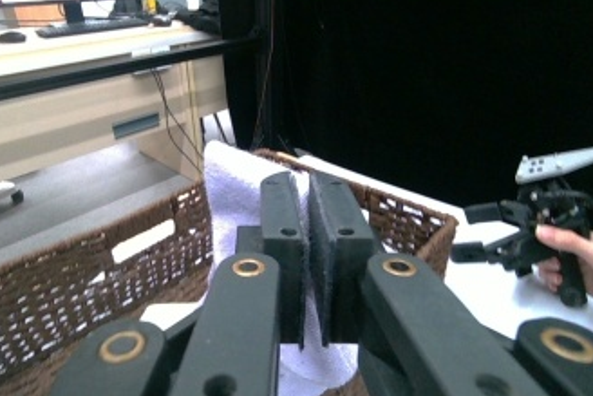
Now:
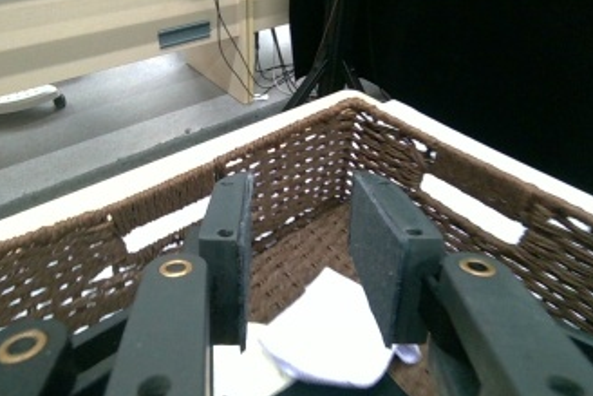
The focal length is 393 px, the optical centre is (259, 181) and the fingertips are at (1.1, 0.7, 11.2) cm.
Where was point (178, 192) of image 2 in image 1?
[147, 216]
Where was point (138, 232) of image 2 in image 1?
[121, 246]
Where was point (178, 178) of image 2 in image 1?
[146, 206]
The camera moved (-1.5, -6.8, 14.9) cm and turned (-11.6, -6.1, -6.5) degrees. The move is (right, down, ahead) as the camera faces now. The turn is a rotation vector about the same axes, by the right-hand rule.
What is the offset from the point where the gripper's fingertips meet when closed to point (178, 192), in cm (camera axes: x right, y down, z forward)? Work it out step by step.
In image 1: (147, 216)
Lens distortion: small
With the camera's turn undone = (147, 216) rotated by (11.6, 6.1, 6.5) degrees = (192, 126)
Parallax in y = 126 - 192 = -66 px
Pixels from centre = 126 - 181 = -55 px
Depth = (focal length * move down - pixels from centre * move ahead) / parallax = (393 * (-6.8) - (-55) * 14.9) / (-66) = (-2672.4 - (-819.5)) / (-66) = -1852.9 / (-66) = 28.1 cm
Right of the camera = (x - centre x) * depth / focal length = (178 - 259) * 28.1 / 393 = -5.8 cm
Down from the camera = (y - centre y) * depth / focal length = (192 - 181) * 28.1 / 393 = 0.8 cm
Offset = (right, down, depth) - fingertips = (-5.8, 0.8, 28.1) - (1.1, 0.7, 11.2) = (-6.9, 0.1, 16.9) cm
Between the fingers? no
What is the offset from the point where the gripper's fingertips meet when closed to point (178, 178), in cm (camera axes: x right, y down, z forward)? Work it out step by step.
In image 1: (146, 206)
Lens distortion: small
With the camera's turn undone = (146, 206) rotated by (11.6, 6.1, 6.5) degrees = (192, 116)
Parallax in y = 116 - 178 = -62 px
Pixels from centre = 116 - 181 = -65 px
Depth = (focal length * move down - pixels from centre * move ahead) / parallax = (393 * (-6.8) - (-65) * 14.9) / (-62) = (-2672.4 - (-968.5)) / (-62) = -1703.9 / (-62) = 27.5 cm
Right of the camera = (x - centre x) * depth / focal length = (178 - 259) * 27.5 / 393 = -5.7 cm
Down from the camera = (y - centre y) * depth / focal length = (178 - 181) * 27.5 / 393 = -0.2 cm
Offset = (right, down, depth) - fingertips = (-5.7, -0.2, 27.5) - (1.1, 0.7, 11.2) = (-6.8, -0.9, 16.3) cm
Between the fingers? no
